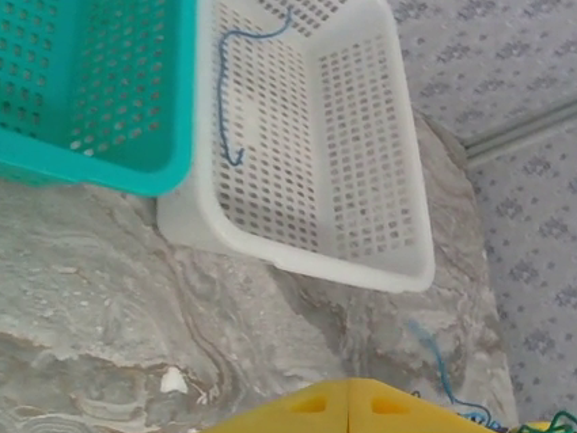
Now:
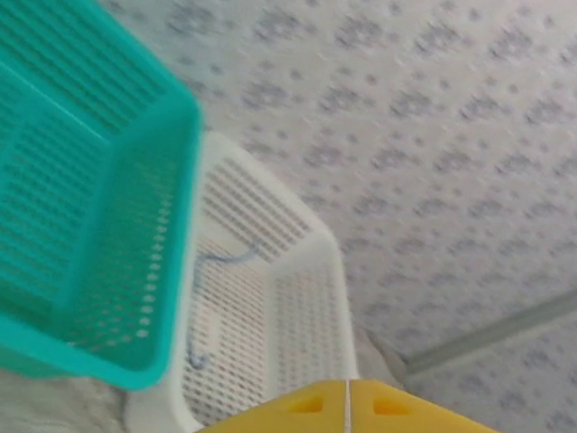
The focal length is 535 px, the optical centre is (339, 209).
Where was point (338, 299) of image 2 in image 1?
[394, 76]
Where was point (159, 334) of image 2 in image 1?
[174, 127]
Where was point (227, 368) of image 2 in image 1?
[270, 162]
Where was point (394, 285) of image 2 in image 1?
[456, 60]
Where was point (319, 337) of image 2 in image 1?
[374, 122]
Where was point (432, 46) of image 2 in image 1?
out of view
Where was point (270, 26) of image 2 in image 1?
out of view
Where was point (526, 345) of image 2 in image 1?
out of view
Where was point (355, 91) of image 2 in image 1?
out of view
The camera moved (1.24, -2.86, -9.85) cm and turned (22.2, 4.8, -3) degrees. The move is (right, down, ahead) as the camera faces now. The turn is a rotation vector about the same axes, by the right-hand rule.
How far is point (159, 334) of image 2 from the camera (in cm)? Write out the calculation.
Same point in image 1: (174, 127)
Lens distortion: small
Corrected for the turn = (174, 127) rotated by (-22.2, -4.8, 3) degrees = (120, 328)
Parallax in x = 120 - 159 = -39 px
Pixels from centre = 120 - 339 = -219 px
Depth = (focal length · move right - pixels from centre · move ahead) / parallax = (535 · 1.24 - (-219) · (-9.85)) / (-39) = (663.4 - 2157.15) / (-39) = -1493.75 / (-39) = 38.3 cm
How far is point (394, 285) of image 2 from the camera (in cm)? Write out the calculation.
Same point in image 1: (456, 60)
Lens distortion: small
Corrected for the turn = (456, 60) rotated by (-22.2, -4.8, 3) degrees = (409, 277)
Parallax in x = 409 - 394 = 15 px
Pixels from centre = 409 - 339 = 70 px
Depth = (focal length · move right - pixels from centre · move ahead) / parallax = (535 · 1.24 - 70 · (-9.85)) / 15 = (663.4 - (-689.5)) / 15 = 1352.9 / 15 = 90.2 cm
